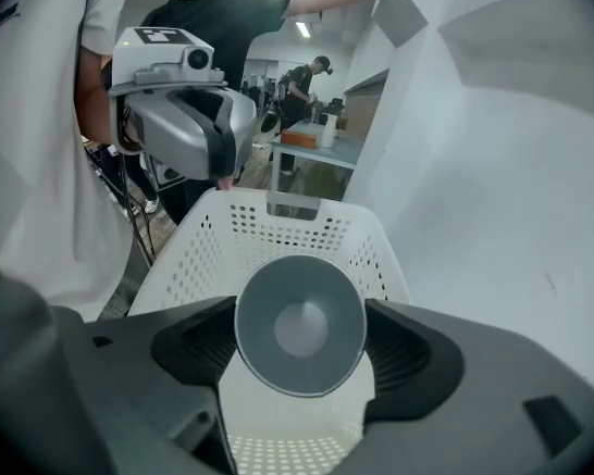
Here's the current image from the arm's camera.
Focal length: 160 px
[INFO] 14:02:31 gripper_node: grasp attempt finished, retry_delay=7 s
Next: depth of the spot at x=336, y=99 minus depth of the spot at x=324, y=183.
167.5 cm

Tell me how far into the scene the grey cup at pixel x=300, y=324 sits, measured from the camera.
10.1 cm

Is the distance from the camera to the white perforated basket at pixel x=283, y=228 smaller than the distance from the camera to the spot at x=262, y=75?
yes

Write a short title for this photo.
Robot gripper above a basket

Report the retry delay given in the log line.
The retry delay is 7 s.

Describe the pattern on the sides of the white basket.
The sides have rows of small holes.

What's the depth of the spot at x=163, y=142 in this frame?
6.3 cm

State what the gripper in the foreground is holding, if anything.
It is holding a round grey cup between its two jaws.

